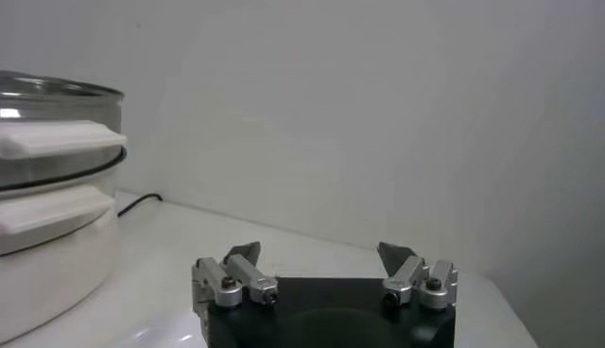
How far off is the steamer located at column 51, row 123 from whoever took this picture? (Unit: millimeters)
251 mm
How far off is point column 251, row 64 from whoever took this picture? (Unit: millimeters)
527 mm
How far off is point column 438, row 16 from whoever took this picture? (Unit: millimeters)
441 mm
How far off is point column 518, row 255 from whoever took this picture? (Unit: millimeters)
489 mm
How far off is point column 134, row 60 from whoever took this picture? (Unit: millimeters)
585 mm
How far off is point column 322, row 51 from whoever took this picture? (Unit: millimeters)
491 mm
